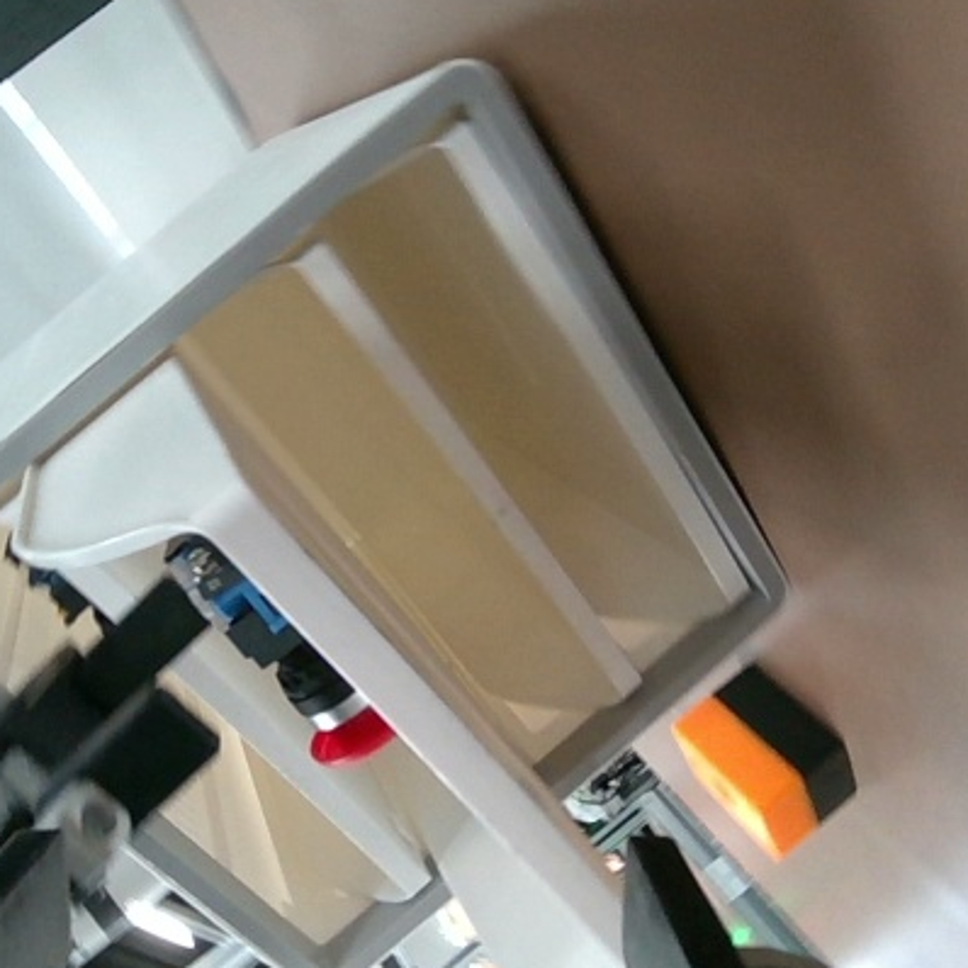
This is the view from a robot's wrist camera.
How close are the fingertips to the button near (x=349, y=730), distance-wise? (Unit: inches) Approximately 4.6 inches
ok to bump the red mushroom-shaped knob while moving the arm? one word No
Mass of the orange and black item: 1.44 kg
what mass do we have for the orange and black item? The orange and black item is listed at 1.44 kg.
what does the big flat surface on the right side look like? It's a plain, smooth, brownish-pink surface.
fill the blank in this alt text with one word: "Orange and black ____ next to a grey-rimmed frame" Block
